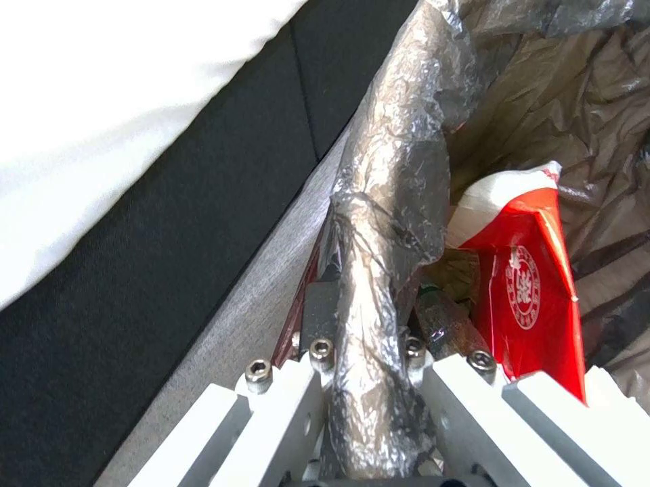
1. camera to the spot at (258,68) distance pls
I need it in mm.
279 mm from the camera.
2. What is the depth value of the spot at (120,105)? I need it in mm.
Somewhere near 189 mm.
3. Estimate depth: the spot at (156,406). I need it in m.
Estimated at 0.305 m.
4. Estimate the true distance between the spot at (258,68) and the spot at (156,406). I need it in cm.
Estimated: 24.9 cm.
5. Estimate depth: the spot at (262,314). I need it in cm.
About 35.7 cm.
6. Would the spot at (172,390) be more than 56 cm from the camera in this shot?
no
